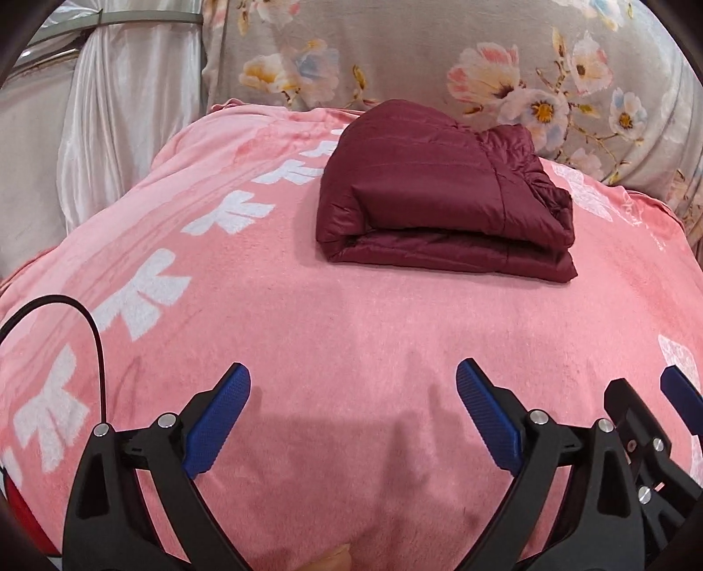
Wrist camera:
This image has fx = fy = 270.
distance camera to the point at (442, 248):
20.7 cm.
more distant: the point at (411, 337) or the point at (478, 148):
The point at (478, 148).
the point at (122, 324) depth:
16.3 cm.
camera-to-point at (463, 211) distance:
18.3 cm.
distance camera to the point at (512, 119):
49.1 cm.
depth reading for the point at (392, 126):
24.9 cm.
